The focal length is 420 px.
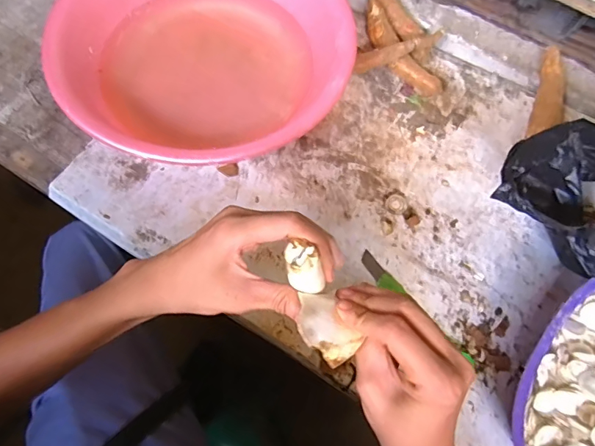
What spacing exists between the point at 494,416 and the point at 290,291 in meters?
0.373

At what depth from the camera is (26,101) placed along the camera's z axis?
623 millimetres

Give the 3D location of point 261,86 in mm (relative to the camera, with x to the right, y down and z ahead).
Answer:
(-59, -217, 652)

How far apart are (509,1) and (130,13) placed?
1.360 metres

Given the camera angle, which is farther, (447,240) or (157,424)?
(447,240)

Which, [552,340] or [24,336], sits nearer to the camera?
[24,336]

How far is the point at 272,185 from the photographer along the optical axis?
0.615m

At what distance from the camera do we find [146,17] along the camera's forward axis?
0.647m

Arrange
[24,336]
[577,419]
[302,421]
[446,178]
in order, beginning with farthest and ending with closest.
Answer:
[302,421] → [446,178] → [577,419] → [24,336]

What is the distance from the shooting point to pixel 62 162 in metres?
0.591

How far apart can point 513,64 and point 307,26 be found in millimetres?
355

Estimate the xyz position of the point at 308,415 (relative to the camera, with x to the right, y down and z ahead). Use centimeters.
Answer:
(1.9, 39.5, 91.4)

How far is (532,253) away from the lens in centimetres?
61.6

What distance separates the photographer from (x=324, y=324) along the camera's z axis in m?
0.295

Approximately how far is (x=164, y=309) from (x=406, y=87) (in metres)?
0.553

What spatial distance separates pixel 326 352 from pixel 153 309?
127 mm

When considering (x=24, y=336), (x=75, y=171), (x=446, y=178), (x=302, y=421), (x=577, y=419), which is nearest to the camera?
(x=24, y=336)

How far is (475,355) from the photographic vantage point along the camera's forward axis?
0.555m

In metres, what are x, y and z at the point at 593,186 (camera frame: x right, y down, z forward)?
(0.379, -0.049, 0.585)

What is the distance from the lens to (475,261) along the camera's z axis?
60.5 centimetres

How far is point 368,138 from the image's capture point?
2.148 ft

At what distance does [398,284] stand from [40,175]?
52.7 centimetres

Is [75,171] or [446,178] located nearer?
[75,171]
